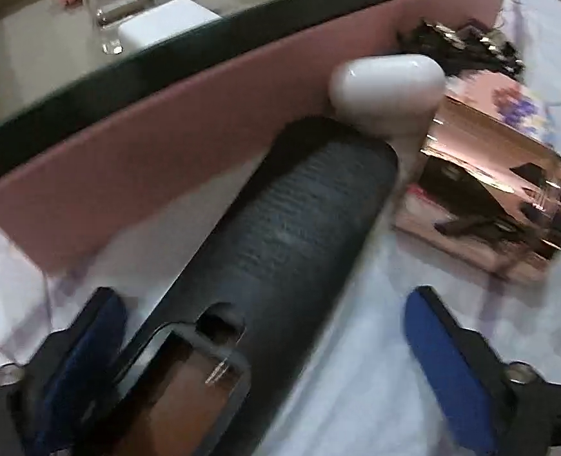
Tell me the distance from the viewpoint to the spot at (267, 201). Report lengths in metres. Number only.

0.118

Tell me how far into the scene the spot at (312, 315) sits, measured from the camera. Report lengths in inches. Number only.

4.1

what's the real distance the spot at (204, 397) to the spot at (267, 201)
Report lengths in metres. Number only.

0.059

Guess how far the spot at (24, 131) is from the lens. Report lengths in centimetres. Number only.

7.9

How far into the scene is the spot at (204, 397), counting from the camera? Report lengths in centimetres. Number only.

9.0

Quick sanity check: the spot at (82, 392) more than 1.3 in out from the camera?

yes

